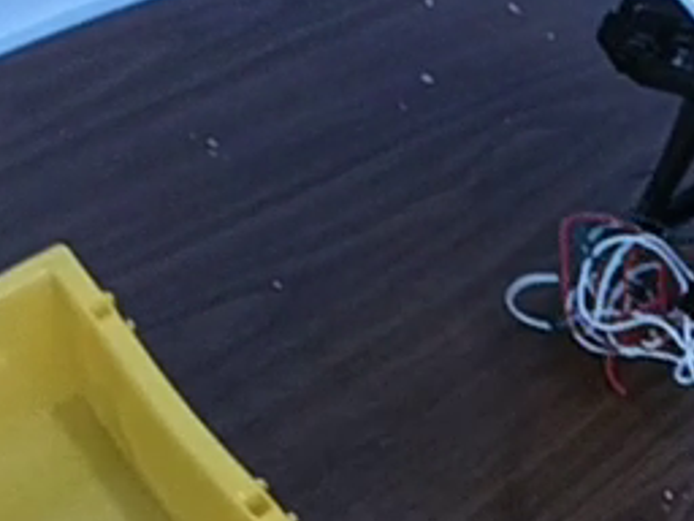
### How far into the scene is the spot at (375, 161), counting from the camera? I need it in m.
approx. 0.478m

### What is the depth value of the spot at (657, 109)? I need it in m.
approx. 0.543m

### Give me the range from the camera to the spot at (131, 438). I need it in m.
approx. 0.317m

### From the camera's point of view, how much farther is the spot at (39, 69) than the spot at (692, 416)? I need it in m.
approx. 0.116m

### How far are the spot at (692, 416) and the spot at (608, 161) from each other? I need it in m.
approx. 0.171m

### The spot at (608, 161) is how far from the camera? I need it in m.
approx. 0.502m

